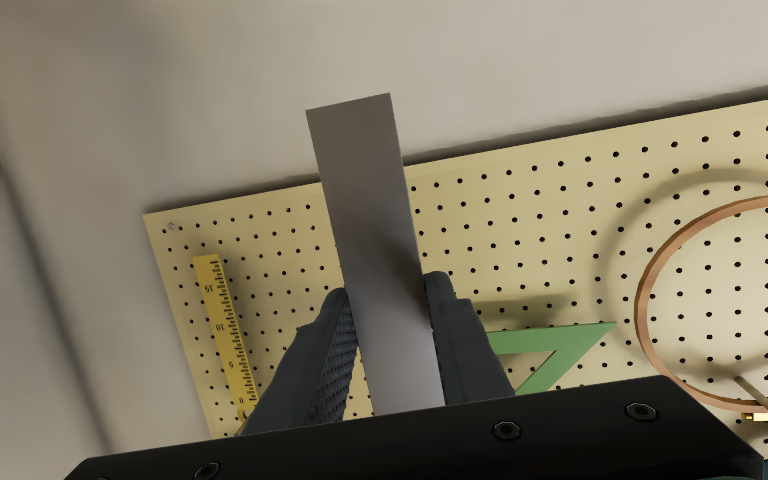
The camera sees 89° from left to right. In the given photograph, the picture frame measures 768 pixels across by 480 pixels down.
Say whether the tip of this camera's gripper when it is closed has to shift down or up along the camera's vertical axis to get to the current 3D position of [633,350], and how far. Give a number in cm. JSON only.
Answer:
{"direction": "down", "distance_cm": 8.9}

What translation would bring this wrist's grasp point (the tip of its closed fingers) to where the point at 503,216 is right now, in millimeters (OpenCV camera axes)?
(123, -55, 229)

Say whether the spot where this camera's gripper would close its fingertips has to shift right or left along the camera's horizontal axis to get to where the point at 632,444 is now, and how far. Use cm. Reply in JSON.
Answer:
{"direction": "right", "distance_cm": 3.2}

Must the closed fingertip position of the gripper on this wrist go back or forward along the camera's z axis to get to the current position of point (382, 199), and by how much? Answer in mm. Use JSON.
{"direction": "back", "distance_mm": 24}

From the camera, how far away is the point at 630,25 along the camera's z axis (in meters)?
0.37

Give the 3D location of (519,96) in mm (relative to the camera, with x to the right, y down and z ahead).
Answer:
(139, -147, 399)

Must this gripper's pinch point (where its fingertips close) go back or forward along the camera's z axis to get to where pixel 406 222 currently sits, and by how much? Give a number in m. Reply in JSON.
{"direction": "back", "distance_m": 0.023}

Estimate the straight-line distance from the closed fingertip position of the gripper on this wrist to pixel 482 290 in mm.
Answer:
275

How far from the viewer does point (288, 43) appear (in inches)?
17.00

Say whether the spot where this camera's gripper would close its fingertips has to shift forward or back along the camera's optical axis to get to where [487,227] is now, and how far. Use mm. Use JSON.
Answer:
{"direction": "forward", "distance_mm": 235}

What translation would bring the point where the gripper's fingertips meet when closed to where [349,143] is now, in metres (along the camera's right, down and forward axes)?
(-0.017, -0.068, -0.029)

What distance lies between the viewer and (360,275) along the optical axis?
0.547ft

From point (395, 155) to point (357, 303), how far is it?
0.07 metres

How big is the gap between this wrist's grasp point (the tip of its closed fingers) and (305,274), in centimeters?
30.7

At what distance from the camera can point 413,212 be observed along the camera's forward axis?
0.43 m

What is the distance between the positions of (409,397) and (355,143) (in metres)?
0.12

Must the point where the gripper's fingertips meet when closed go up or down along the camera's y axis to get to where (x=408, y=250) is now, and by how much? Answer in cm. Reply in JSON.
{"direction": "up", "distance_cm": 2.5}

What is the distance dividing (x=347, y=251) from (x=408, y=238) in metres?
0.03

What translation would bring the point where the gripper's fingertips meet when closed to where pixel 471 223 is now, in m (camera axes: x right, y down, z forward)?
(0.091, -0.048, 0.237)

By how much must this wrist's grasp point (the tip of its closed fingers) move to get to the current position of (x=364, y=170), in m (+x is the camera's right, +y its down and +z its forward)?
(-0.011, -0.058, -0.027)
